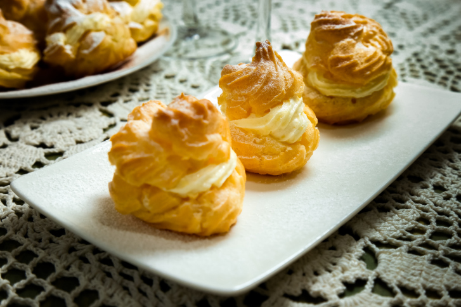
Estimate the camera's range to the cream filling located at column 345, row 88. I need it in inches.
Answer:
In this image, the depth of the cream filling located at column 345, row 88 is roughly 15 in.
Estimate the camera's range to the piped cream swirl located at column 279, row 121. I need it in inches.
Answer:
In this image, the depth of the piped cream swirl located at column 279, row 121 is roughly 13 in.
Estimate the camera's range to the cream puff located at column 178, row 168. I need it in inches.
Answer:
In this image, the depth of the cream puff located at column 178, row 168 is roughly 11 in.
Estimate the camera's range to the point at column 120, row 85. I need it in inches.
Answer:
In this image, the depth of the point at column 120, row 85 is roughly 18 in.
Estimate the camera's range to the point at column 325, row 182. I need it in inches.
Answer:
In this image, the depth of the point at column 325, row 182 is roughly 13 in.
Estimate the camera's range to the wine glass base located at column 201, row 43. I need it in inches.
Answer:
In this image, the depth of the wine glass base located at column 201, row 43 is roughly 21 in.
